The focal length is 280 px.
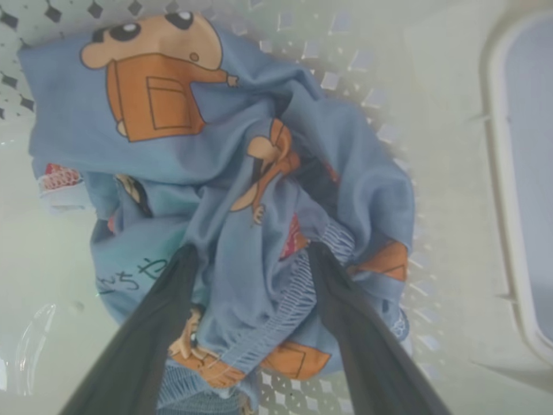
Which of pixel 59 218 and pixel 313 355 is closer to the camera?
pixel 313 355

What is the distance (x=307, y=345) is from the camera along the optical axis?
4.54 inches

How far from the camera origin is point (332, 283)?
8.3 centimetres

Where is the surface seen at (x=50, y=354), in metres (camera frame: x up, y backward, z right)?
(-0.080, -0.140, -0.123)

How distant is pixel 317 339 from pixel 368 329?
0.05 metres

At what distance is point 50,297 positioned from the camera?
0.14 m

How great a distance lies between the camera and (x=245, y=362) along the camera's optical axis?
0.368 ft

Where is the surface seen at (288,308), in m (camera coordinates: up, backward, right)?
(-0.037, -0.102, 0.004)

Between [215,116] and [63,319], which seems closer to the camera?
[215,116]

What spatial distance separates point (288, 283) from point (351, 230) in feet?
0.10

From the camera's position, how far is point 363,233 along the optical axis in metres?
0.11

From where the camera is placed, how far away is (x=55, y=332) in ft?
0.46

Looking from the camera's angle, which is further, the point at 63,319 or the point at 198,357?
the point at 63,319

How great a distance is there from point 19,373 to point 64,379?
0.073 feet

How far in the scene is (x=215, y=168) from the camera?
0.10m

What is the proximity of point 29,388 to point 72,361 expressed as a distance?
0.03m

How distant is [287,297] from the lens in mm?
100

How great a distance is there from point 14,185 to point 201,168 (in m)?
0.11

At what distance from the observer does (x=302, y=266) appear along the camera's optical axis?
10.0 cm

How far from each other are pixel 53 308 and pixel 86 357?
3.4cm

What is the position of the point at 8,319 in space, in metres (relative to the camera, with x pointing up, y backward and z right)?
(-0.058, -0.133, -0.139)
